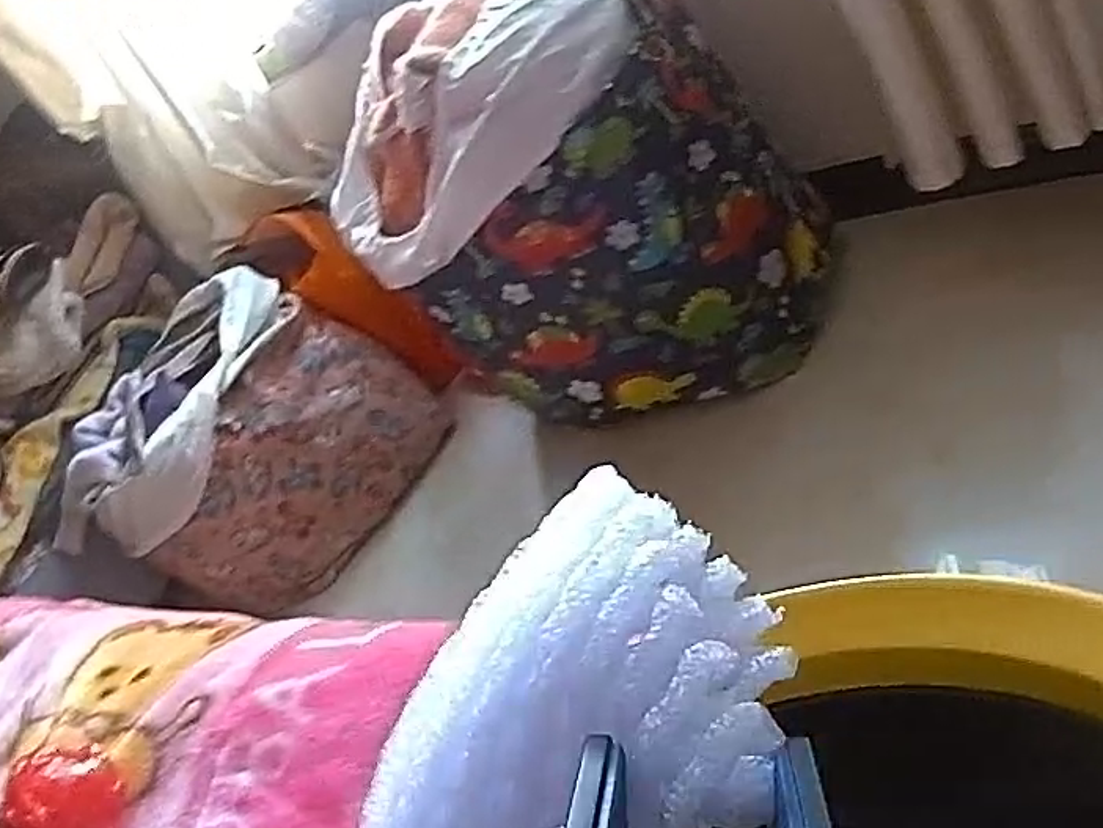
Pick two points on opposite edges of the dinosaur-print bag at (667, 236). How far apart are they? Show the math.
Real size ≈ 49.9 cm
Edges: (541, 415), (753, 117)
Size in the image = sqrt((753 - 541)^2 + (415 - 117)^2) = 366 px
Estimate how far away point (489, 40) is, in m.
0.96
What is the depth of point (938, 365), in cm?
112.1
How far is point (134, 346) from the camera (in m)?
1.61
